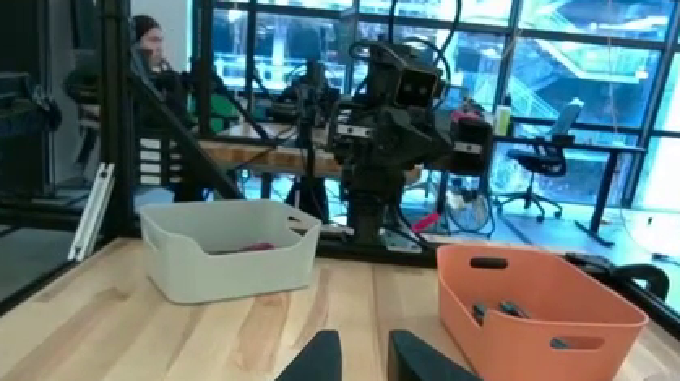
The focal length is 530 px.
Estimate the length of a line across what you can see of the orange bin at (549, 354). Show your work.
Actual span ~ 20.6 cm
Edge pixels: (438, 269), (614, 374)
Apparent span = sqrt((614 - 438)**2 + (374 - 269)**2) = 205 px
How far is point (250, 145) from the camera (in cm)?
182.3
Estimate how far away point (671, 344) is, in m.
0.597
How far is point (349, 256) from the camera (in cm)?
77.4
